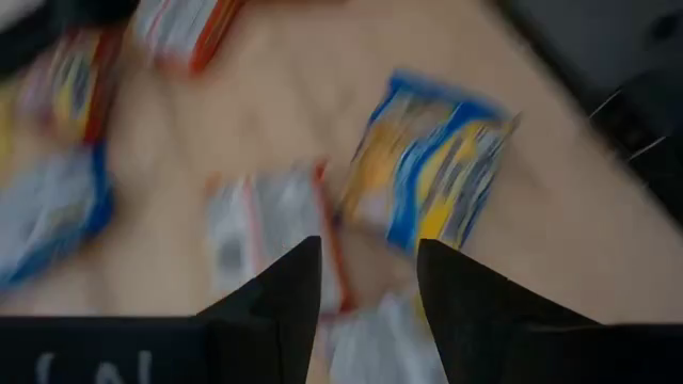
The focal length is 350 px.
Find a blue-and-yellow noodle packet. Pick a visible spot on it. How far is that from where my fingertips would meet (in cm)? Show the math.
Where the fingertips would meet: at (376, 256), depth ≈ 11.0 cm
Blue-and-yellow noodle packet: at (428, 155), depth ≈ 26.8 cm
Ahead = object depth - fingertip depth = 26.8 - 11.0 = 15.8 cm
Right of the fingertips ≈ 5.5 cm
Down from the fingertips ≈ -5.0 cm
Distance = √(ahead² + right² + down²) = √(15.8² + 5.5² + (-5.0)²) = 17.5 cm
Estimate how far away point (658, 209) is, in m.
0.251
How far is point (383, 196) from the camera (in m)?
0.263
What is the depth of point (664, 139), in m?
0.222
